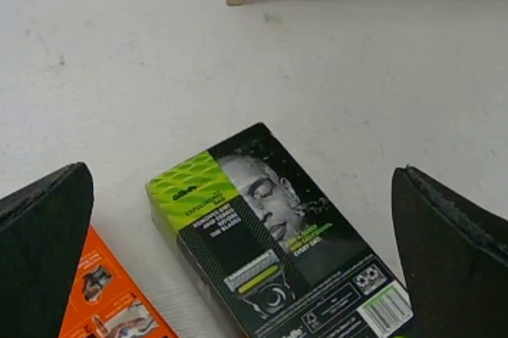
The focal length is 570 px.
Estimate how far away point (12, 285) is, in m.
0.10
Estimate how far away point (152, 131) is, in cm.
45.5
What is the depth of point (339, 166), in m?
0.47
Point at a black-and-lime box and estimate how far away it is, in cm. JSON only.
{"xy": [317, 304], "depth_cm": 33.2}
